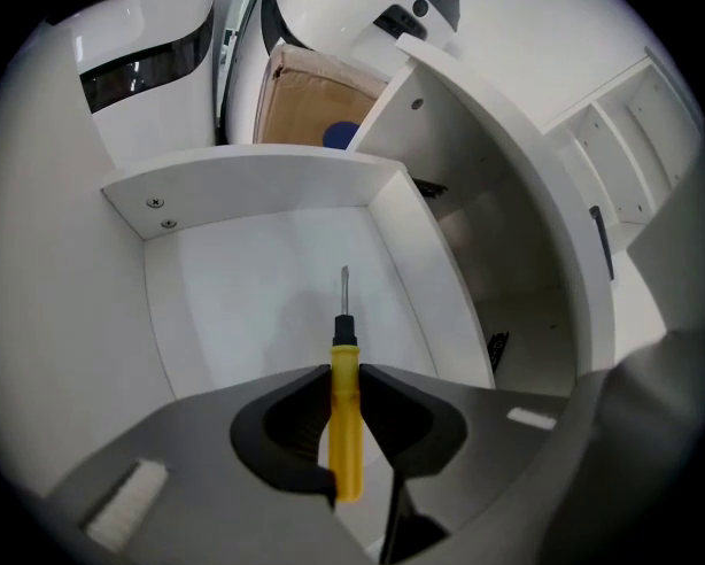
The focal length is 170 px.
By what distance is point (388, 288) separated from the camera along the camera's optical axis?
8.69 inches

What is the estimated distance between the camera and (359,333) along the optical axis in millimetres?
185

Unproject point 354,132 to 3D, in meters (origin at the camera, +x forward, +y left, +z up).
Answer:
(0.235, -0.005, 0.250)

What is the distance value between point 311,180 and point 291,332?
0.150 m

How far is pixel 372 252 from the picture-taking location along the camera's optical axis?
0.227 meters

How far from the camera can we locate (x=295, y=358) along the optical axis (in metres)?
0.148

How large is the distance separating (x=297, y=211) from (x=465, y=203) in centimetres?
49.6

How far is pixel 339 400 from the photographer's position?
3.76 inches

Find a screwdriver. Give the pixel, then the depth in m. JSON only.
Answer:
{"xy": [346, 426], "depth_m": 0.090}

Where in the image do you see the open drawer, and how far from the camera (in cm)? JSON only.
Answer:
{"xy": [241, 324], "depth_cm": 13.5}

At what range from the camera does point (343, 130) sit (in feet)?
0.746

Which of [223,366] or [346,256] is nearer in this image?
[223,366]

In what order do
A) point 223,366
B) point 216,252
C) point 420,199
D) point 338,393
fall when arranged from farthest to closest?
point 420,199
point 216,252
point 223,366
point 338,393

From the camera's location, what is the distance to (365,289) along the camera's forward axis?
205mm

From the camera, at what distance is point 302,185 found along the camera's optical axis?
15.7cm

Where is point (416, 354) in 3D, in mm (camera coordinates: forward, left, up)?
(211, -84, -94)

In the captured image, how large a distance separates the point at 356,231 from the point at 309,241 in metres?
0.069

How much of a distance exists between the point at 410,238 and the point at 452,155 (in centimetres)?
19.7

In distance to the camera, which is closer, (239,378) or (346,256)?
(239,378)
